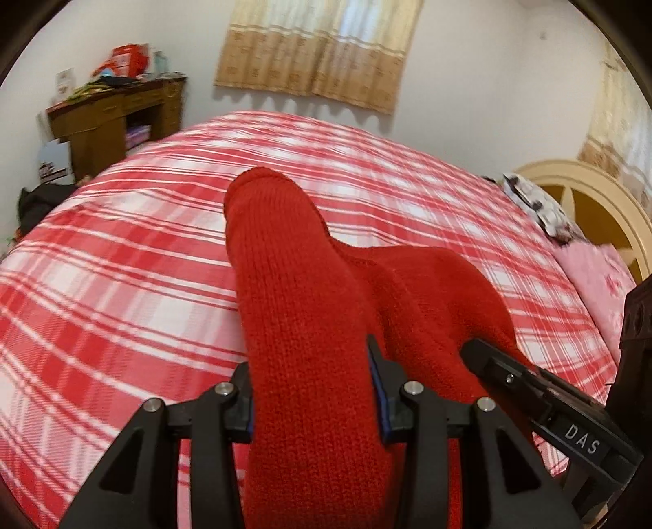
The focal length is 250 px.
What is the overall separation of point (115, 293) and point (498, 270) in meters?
0.62

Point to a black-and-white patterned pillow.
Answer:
[538, 204]

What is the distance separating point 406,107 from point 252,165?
1880 millimetres

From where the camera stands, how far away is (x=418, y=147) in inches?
73.37

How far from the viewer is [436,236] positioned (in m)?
0.44

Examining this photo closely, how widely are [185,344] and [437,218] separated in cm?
52.7

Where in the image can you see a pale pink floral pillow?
(599, 281)

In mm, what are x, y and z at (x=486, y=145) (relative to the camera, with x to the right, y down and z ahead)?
(1568, -1242, 1689)

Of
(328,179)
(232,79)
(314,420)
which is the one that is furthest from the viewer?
(232,79)

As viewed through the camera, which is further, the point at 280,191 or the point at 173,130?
the point at 173,130

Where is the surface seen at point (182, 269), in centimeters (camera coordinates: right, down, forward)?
(-15.1, -1.0, 24.9)

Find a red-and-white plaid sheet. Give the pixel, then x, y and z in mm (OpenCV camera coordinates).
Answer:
[122, 261], at (-231, -20, 227)

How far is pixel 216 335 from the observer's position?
206 millimetres

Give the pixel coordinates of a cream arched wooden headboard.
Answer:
(579, 179)

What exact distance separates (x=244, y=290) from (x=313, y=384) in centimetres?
4.2

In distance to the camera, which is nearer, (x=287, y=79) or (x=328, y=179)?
(x=328, y=179)

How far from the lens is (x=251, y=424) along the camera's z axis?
63 mm

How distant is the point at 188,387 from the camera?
165 millimetres

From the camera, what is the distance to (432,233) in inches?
17.25

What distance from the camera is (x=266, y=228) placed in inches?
4.10

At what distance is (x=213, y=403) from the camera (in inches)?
2.60

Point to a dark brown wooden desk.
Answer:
(106, 118)
